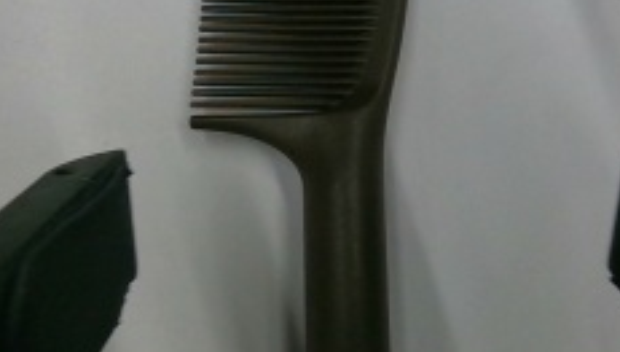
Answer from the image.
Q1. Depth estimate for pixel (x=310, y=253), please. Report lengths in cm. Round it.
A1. 13 centimeters

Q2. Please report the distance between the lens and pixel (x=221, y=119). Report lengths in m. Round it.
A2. 0.14 meters

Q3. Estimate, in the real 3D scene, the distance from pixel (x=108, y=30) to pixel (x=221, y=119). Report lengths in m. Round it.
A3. 0.04 meters

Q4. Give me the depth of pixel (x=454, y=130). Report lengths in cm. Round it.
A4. 15 centimeters

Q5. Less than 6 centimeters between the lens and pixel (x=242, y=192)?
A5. No

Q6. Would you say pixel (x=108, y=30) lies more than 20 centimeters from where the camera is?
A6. No

